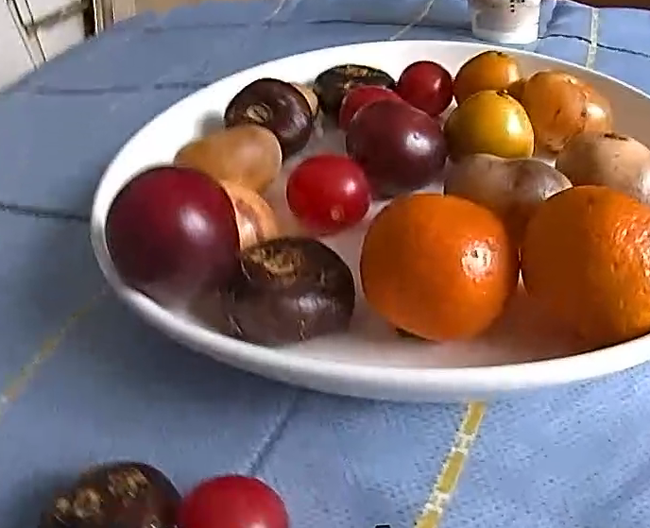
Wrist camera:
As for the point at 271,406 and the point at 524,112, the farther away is the point at 524,112.
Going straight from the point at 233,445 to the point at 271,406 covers 0.7 in.
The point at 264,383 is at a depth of 7.1 in.
